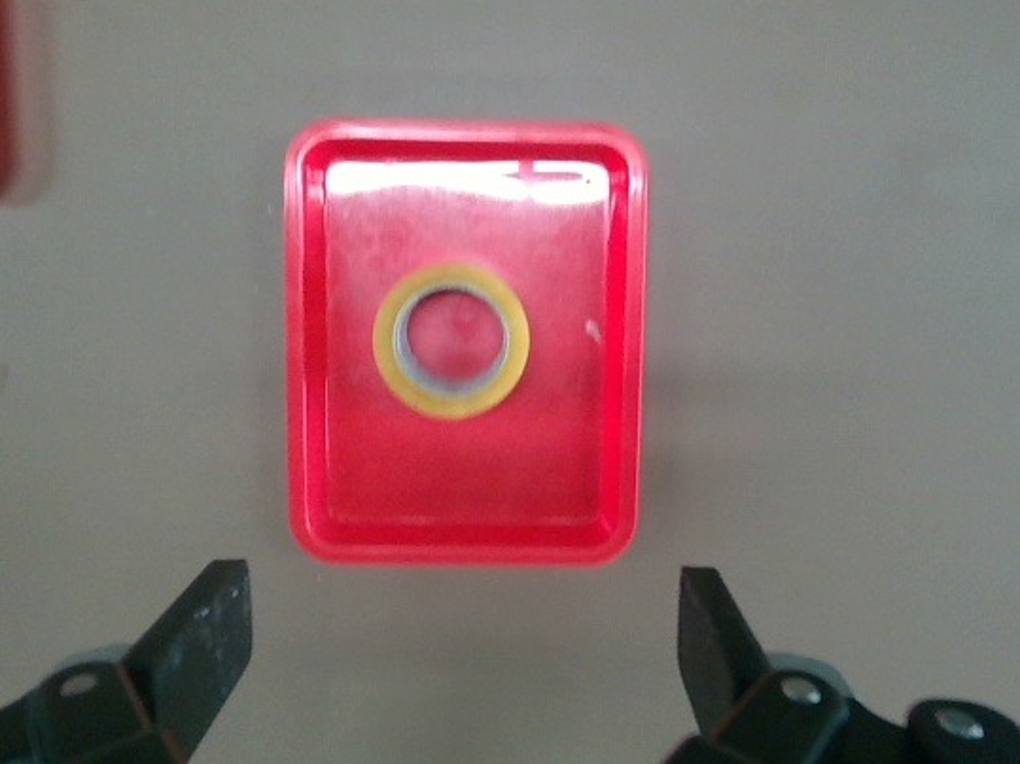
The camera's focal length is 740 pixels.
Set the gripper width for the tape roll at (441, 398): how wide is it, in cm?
about 11.1 cm

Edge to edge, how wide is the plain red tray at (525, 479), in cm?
about 26.2 cm

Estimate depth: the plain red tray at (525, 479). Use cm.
about 58.5 cm

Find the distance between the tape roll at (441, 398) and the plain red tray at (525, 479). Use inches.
about 4.4 in

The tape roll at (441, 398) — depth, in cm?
about 52.6 cm

